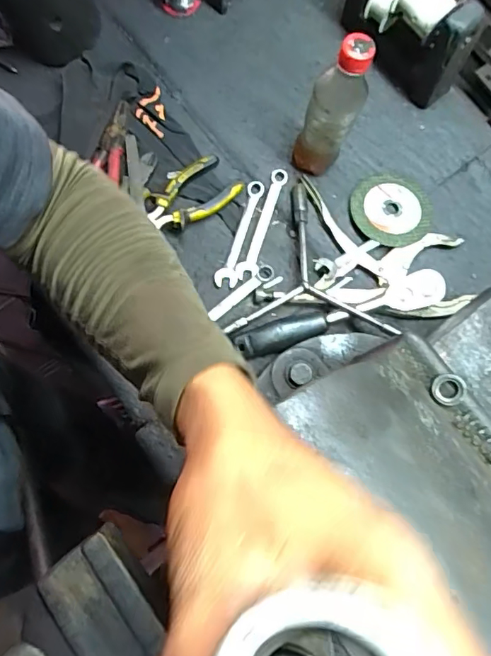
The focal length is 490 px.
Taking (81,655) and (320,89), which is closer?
(81,655)

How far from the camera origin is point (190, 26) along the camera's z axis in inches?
25.98

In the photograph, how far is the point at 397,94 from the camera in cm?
64.6

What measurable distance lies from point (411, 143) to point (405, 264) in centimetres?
16.8

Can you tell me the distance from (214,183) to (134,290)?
1.257ft

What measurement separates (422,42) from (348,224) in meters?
0.224

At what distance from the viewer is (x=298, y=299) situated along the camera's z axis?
583mm

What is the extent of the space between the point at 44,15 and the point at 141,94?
13.9 centimetres

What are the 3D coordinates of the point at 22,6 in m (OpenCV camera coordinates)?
(-0.264, -0.380, 0.559)

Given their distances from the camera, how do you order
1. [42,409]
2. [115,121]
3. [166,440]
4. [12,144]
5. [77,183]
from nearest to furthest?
[12,144]
[77,183]
[166,440]
[115,121]
[42,409]

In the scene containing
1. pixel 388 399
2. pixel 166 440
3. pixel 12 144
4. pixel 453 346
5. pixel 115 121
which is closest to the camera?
pixel 12 144

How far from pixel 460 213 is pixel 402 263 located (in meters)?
0.114

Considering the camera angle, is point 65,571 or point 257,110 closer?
point 65,571

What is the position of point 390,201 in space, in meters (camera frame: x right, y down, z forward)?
(0.177, -0.156, 0.616)

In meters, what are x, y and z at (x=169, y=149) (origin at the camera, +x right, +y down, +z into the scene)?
(-0.098, -0.230, 0.622)

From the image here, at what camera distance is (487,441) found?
37.7 centimetres

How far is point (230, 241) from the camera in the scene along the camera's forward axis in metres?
0.607

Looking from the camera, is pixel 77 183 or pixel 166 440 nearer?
pixel 77 183

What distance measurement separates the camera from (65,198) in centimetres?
30.6

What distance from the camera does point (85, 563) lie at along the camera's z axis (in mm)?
278

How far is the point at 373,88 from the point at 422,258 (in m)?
0.232

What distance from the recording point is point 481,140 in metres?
0.637

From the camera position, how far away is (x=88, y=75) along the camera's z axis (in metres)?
0.617
